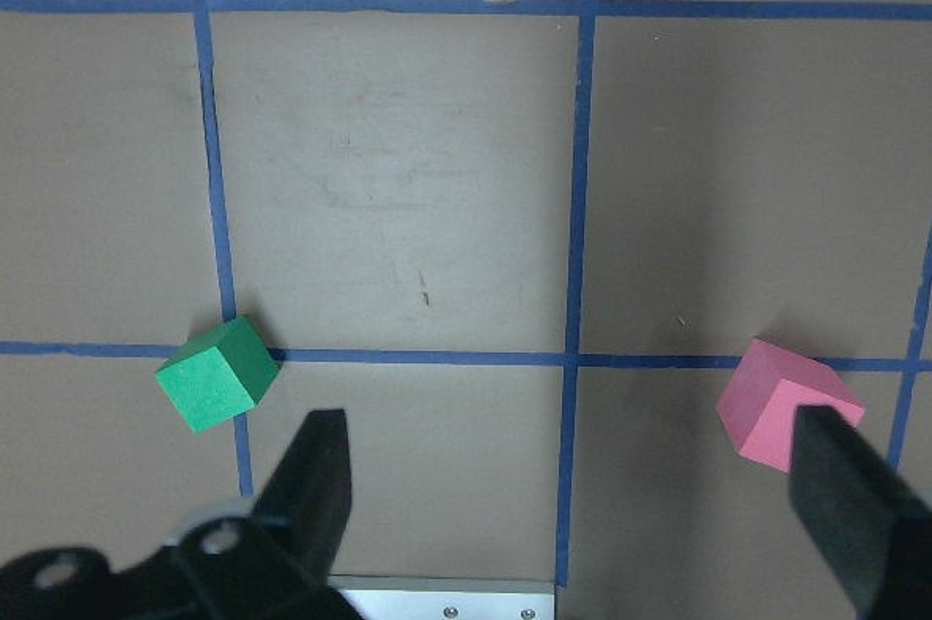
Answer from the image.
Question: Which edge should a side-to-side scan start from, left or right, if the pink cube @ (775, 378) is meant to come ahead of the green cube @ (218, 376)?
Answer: right

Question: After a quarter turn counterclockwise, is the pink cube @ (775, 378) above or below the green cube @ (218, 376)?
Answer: above

